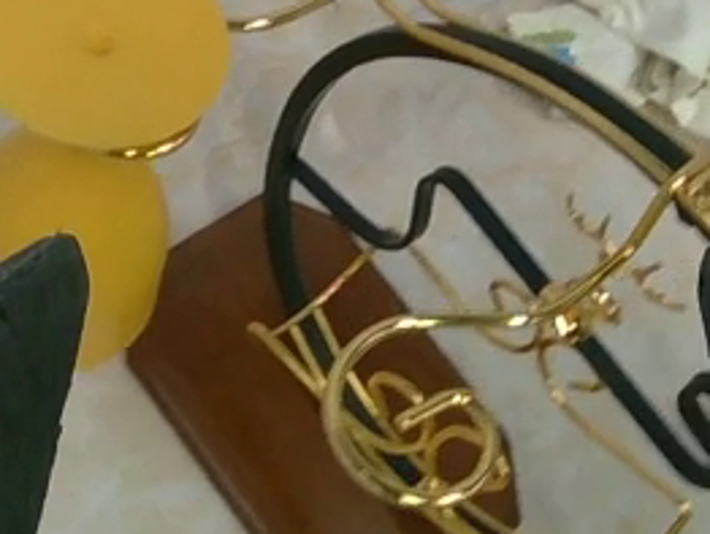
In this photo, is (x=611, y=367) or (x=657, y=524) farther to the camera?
(x=657, y=524)

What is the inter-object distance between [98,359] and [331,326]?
153mm

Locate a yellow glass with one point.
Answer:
(77, 131)

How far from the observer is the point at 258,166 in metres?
0.59

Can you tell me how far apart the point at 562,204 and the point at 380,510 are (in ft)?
0.76

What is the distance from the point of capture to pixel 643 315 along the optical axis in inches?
25.25

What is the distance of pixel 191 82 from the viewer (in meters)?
0.30

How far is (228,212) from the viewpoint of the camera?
0.56 metres

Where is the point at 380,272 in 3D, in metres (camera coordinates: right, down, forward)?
(0.014, 0.002, 0.579)

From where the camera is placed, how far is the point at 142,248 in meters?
0.39

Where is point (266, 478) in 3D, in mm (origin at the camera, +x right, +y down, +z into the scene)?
(-41, 98, 514)

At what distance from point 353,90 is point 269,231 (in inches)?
6.56

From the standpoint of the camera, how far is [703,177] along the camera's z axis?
300 millimetres

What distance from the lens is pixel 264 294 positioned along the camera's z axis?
0.55 m

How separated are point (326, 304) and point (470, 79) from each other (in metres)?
0.20

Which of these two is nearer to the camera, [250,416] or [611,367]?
[611,367]

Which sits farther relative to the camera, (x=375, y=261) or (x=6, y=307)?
(x=375, y=261)

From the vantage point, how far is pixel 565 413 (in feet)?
1.96
